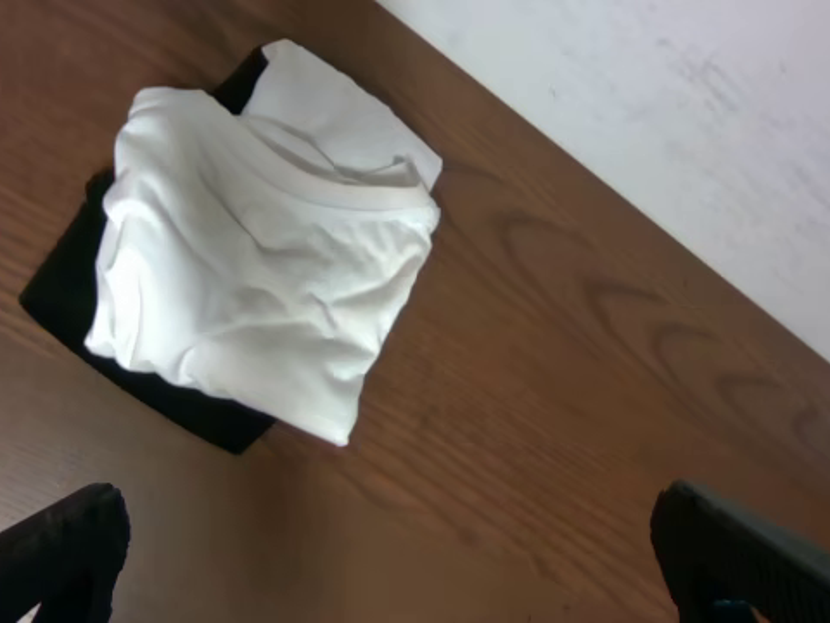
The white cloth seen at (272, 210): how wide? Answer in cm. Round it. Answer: 18 cm
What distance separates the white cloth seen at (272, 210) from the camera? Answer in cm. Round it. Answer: 33 cm.
